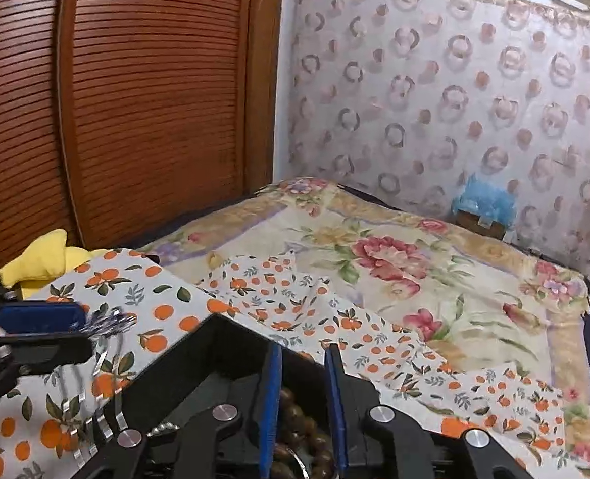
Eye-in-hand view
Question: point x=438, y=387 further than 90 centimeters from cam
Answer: no

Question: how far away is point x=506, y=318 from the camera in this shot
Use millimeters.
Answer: about 701 millimeters

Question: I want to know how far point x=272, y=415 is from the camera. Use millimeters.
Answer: about 76 millimeters

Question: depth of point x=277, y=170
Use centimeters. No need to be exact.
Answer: about 237 centimeters

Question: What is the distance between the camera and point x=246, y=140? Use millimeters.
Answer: about 1262 millimeters

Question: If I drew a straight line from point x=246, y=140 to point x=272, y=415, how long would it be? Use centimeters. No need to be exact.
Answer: about 129 centimeters

